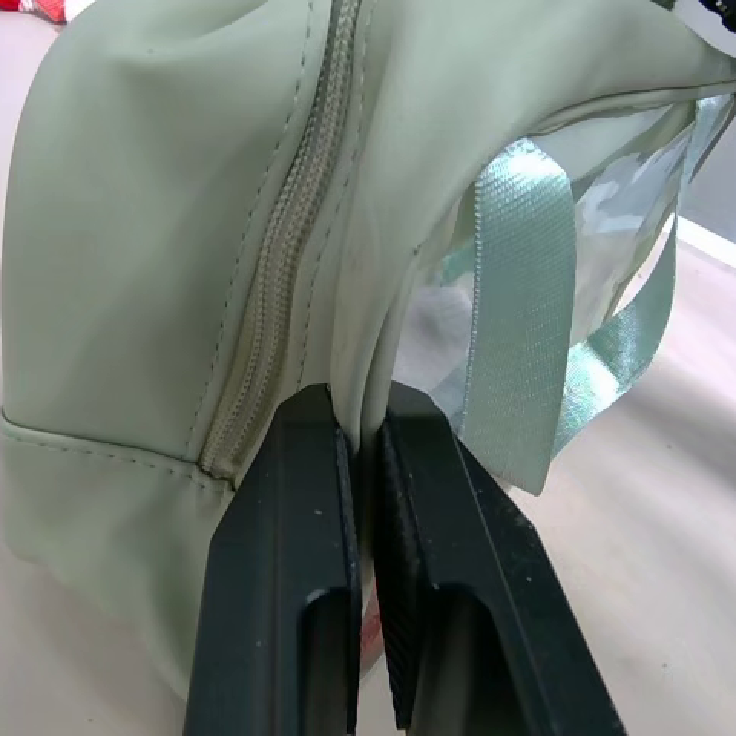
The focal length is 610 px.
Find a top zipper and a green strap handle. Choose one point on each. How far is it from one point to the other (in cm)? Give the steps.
Top zipper: pixel (285, 259), depth: about 9.9 cm
Green strap handle: pixel (523, 290), depth: about 11.0 cm
Difference in the image plane: about 4.3 cm
Depth difference = 11.0 - 9.9 = 1.1 cm
Total distance = sqrt(difference in the image plane^2 + depth difference^2) = sqrt(4.3^2 + 1.1^2) = 4.4 cm
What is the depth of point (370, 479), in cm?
7.9
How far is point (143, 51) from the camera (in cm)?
10.1
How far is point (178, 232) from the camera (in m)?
0.105
